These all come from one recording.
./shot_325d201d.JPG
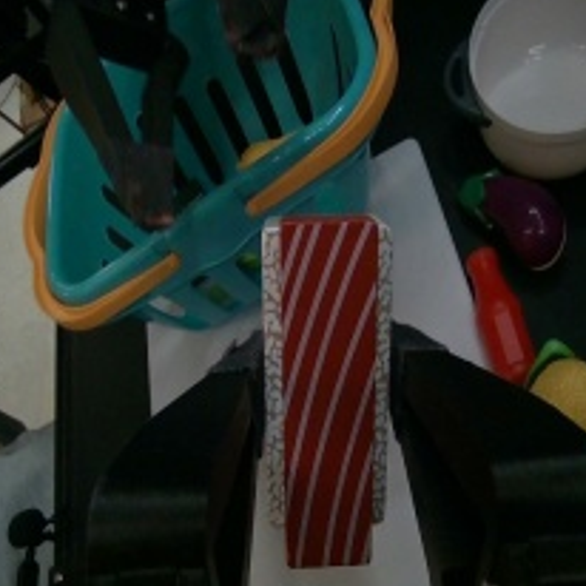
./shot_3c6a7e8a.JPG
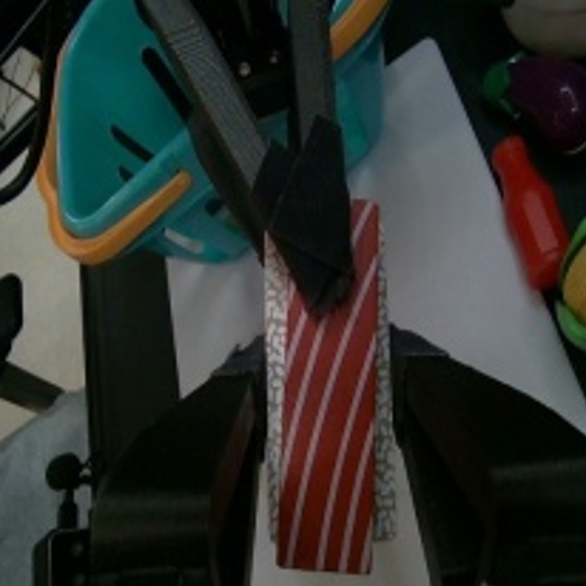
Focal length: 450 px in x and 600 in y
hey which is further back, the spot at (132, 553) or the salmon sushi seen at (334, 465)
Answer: The salmon sushi seen at (334, 465).
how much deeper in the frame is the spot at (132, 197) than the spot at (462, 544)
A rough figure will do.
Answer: ~17 cm.
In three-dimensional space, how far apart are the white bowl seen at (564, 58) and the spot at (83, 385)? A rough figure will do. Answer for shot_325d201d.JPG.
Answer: ~48 cm.
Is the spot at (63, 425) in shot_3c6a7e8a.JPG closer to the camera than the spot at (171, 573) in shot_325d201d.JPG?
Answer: No.
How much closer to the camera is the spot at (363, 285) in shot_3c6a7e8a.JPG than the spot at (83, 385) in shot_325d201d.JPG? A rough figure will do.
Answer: 33 cm.
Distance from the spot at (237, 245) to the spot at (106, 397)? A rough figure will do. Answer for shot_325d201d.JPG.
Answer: ~23 cm.
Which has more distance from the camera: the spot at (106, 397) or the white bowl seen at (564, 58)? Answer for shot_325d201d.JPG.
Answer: The spot at (106, 397).
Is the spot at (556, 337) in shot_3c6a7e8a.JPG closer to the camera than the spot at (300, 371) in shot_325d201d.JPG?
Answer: No.
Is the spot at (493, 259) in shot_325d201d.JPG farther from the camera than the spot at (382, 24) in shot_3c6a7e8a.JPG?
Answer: No.
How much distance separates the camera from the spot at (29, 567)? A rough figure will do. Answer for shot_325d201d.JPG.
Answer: ~39 cm.
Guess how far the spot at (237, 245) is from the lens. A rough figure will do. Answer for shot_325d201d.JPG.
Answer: ~28 cm.
